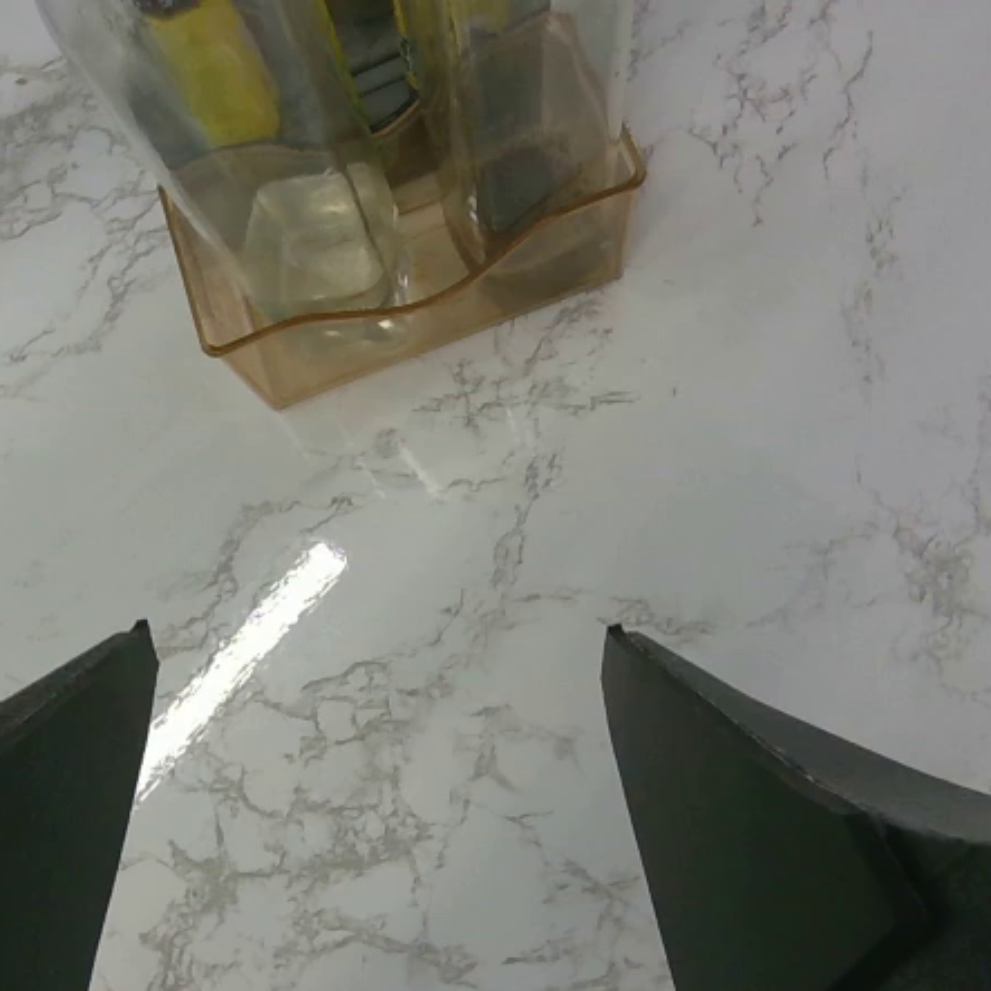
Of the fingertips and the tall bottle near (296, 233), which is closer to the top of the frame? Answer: the tall bottle near (296, 233)
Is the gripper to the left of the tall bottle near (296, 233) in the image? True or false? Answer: false
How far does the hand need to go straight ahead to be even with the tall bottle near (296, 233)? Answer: around 18 centimeters
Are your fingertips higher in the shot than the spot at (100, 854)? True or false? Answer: true
